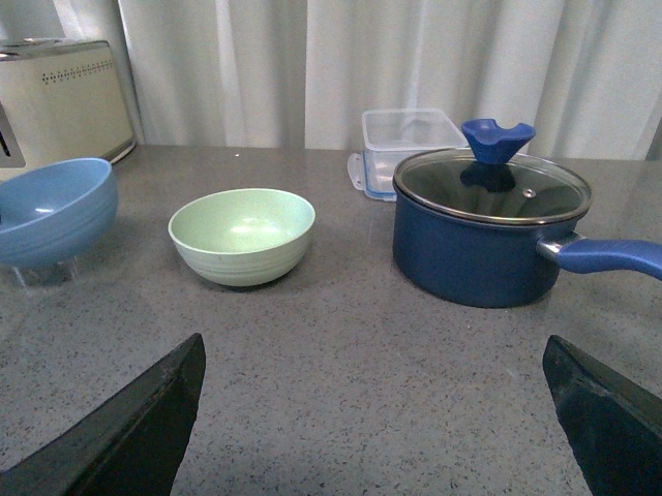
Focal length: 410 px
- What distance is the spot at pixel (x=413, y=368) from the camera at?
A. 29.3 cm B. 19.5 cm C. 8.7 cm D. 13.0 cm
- A.
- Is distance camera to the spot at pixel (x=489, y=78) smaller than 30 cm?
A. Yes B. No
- B.
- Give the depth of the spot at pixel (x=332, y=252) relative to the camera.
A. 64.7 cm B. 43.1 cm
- B.
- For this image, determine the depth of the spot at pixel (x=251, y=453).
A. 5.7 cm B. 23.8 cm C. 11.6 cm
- B.
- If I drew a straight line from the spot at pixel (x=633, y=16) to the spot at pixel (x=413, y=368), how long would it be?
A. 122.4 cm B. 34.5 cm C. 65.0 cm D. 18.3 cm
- C.
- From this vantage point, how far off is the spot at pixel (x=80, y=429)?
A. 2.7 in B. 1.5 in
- A.
